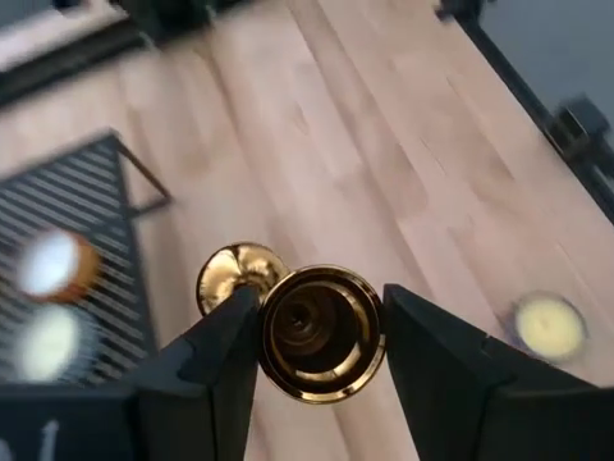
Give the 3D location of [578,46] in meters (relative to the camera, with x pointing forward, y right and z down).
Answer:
(0.535, 0.341, -0.231)

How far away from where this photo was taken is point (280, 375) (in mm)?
102

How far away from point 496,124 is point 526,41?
0.135 metres

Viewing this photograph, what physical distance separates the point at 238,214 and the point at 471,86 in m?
0.334

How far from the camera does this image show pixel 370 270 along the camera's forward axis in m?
0.458

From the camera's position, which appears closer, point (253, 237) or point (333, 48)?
point (253, 237)

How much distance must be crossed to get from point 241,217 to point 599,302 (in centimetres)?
38.8

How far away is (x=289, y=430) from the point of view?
407mm

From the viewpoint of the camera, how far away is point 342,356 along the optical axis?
0.109 metres

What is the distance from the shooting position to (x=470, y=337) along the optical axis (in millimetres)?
76

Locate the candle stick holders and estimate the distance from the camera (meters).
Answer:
[315, 332], 0.113 meters

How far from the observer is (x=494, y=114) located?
0.512 m

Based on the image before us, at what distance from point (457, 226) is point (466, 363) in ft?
1.381

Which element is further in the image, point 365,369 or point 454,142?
point 454,142

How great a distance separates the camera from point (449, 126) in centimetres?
51.4

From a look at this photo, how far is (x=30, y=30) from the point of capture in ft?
2.367

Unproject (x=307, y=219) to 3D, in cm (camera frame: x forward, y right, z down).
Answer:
(49.4, 0.0, -1.3)

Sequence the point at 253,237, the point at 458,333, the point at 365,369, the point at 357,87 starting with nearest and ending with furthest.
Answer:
the point at 458,333 < the point at 365,369 < the point at 253,237 < the point at 357,87
